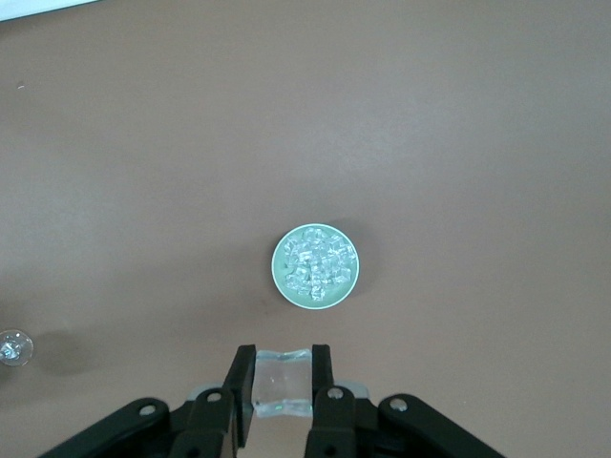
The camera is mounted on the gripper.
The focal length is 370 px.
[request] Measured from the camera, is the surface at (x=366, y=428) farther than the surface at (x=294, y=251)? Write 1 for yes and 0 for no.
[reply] 0
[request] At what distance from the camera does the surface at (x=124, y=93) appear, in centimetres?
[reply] 59.7 centimetres.
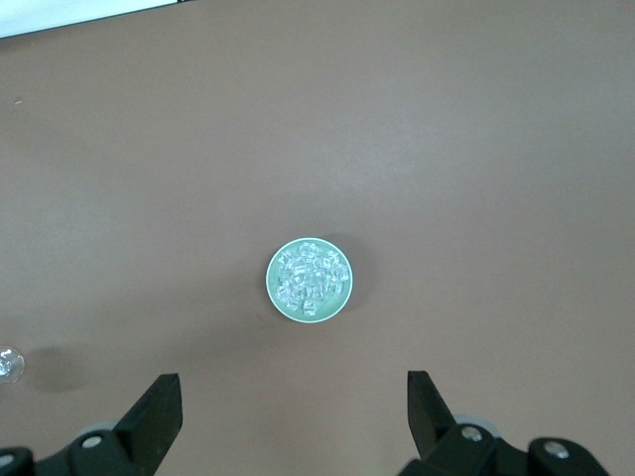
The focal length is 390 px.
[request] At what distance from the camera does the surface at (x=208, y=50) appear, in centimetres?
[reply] 61.9 centimetres.
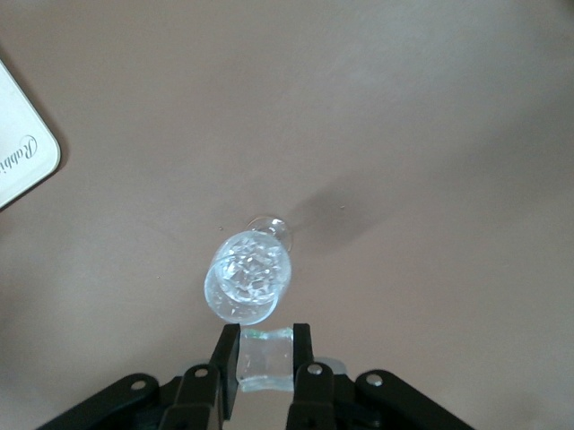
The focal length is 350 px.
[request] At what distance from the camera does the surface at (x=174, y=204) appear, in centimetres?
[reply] 48.7 centimetres.
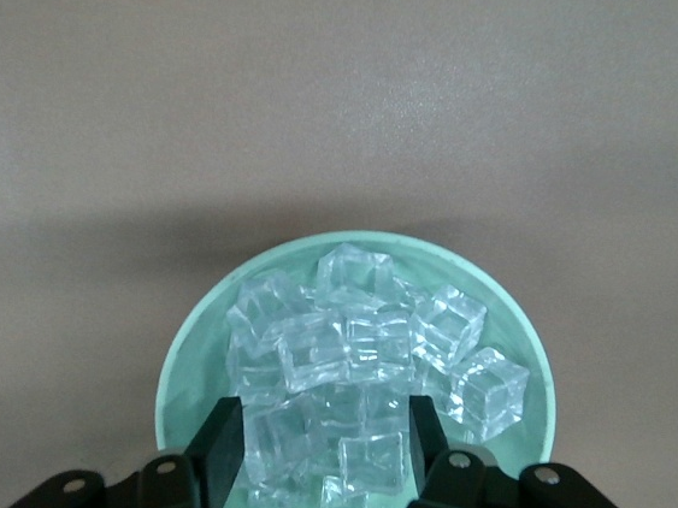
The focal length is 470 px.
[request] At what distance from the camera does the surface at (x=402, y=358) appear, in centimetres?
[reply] 17.1 centimetres.
